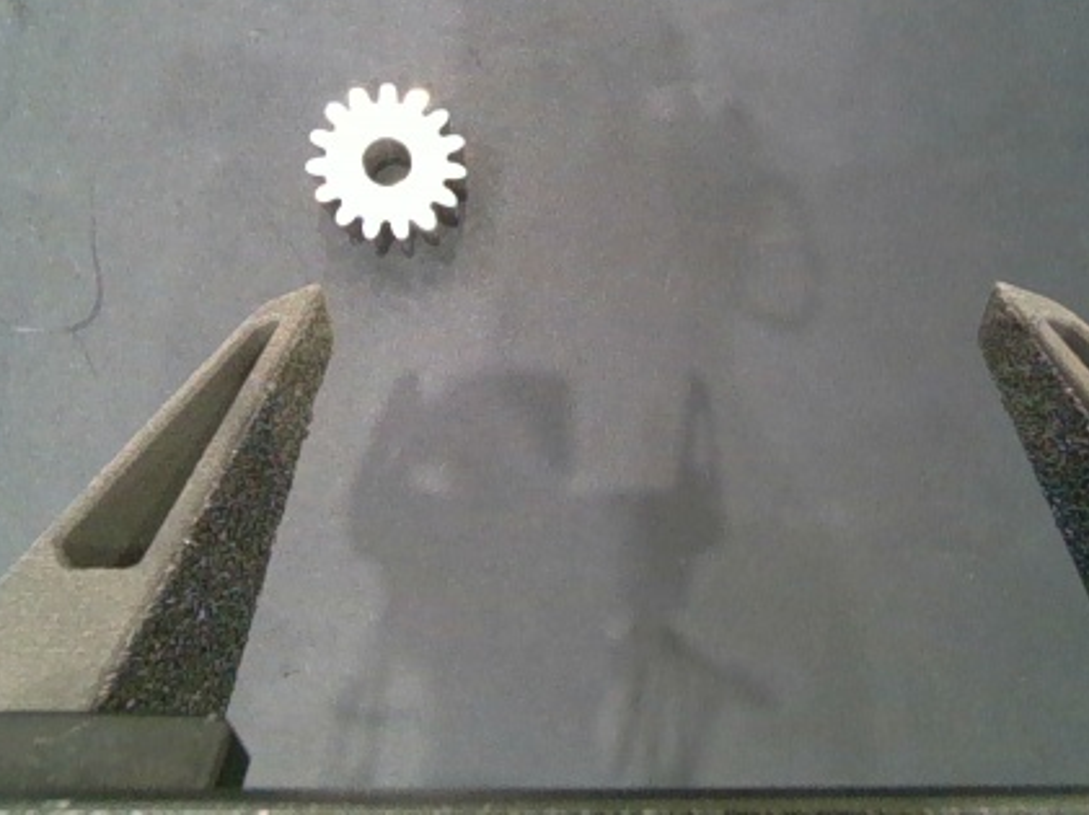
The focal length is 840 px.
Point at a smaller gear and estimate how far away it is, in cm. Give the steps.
Location: (386, 166)
Opposite edges: (309, 161), (456, 161)
Apparent size = 456 - 309 = 147 px
Actual size ≈ 4.6 cm
Distance = focal length × actual size / apparent size = 840 × 4.6 / 147 = 26.3 cm
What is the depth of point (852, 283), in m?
0.32
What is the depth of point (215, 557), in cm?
8.7
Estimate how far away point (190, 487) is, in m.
0.09
